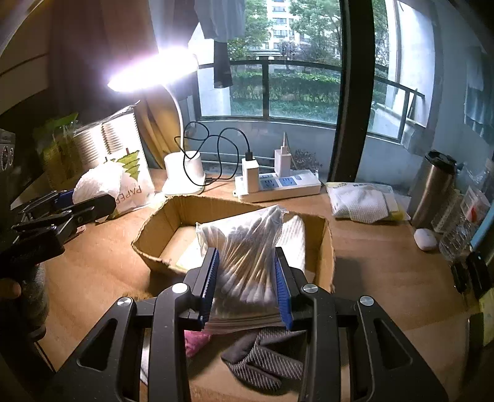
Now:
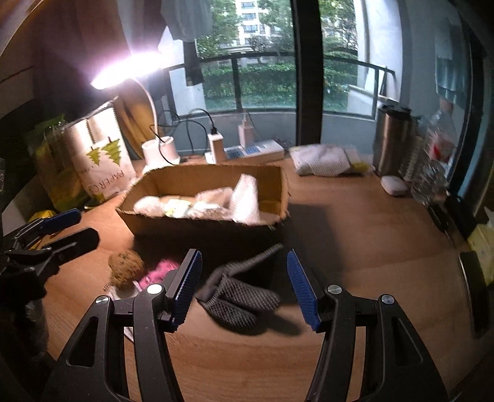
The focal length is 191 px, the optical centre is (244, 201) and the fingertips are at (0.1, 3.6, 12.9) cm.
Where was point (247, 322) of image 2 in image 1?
[272, 386]
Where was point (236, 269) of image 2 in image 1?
[269, 339]
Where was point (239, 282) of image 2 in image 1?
[271, 351]
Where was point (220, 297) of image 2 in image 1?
[249, 363]
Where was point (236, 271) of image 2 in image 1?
[269, 342]
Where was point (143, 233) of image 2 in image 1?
[161, 271]
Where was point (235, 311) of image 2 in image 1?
[262, 376]
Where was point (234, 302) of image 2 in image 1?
[263, 369]
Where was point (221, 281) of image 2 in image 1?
[252, 349]
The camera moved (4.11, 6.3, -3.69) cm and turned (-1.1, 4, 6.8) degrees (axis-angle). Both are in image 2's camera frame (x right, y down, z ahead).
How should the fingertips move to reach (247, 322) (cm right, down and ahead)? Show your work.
Same point in image 1: (272, 386)
Lens distortion: too large to triangulate
Depth by eye ≈ 17.3 cm
Right of the camera ≈ 0.4 cm
Down from the camera ≈ 12.9 cm
Offset = (right, down, depth) - fingertips = (0.4, 12.9, 17.3) - (0.1, 3.6, 12.9) = (0.3, 9.3, 4.4) cm
Between the fingers? no
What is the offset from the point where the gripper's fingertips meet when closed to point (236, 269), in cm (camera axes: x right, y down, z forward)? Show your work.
Same point in image 1: (269, 339)
Lens distortion: too large to triangulate
Depth by eye ≈ 20.5 cm
Right of the camera ≈ -0.8 cm
Down from the camera ≈ 7.6 cm
Offset = (right, down, depth) - fingertips = (-0.8, 7.6, 20.5) - (0.1, 3.6, 12.9) = (-0.9, 4.0, 7.6) cm
Between the fingers? no
